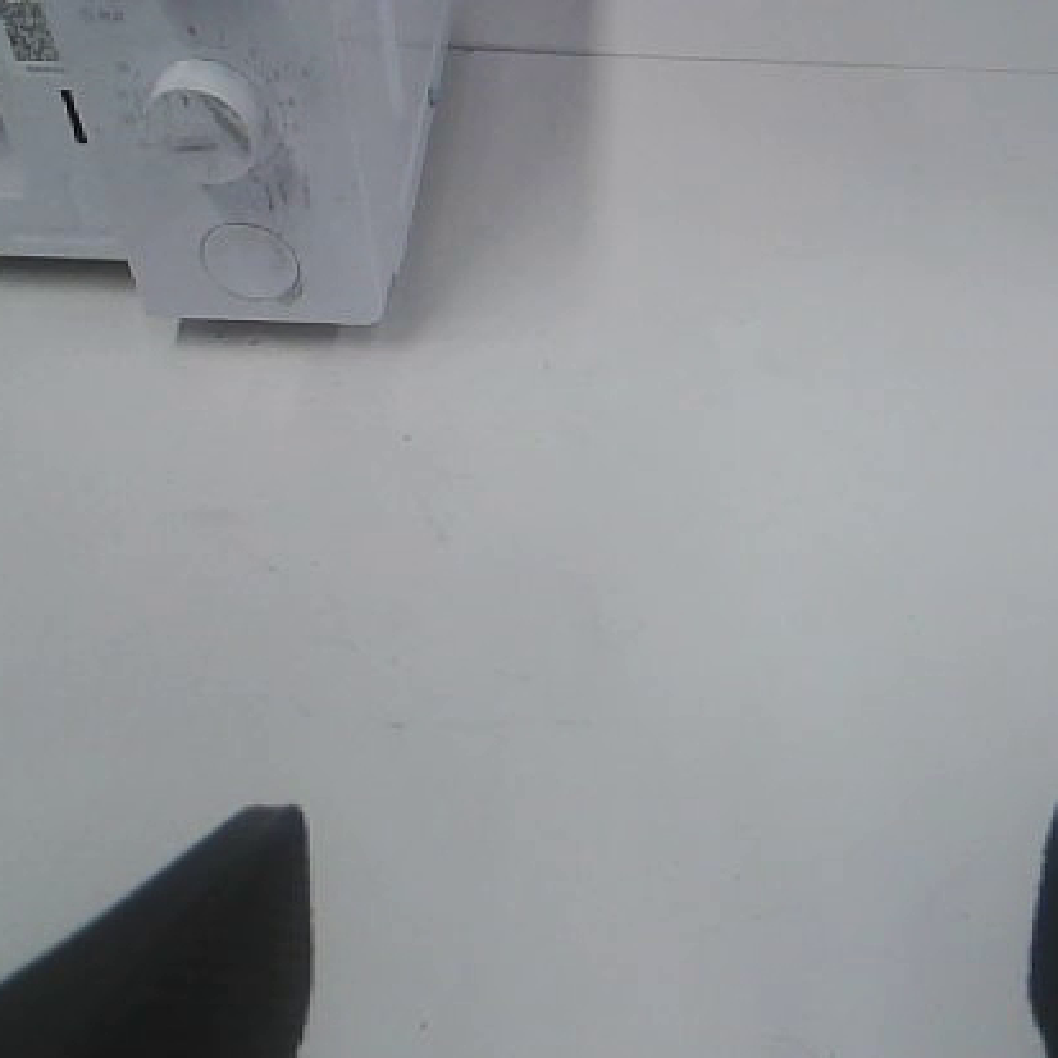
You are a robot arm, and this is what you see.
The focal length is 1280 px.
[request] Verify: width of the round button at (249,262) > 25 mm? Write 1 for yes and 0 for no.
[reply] 1
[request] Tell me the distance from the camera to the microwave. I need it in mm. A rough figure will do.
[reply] roughly 432 mm
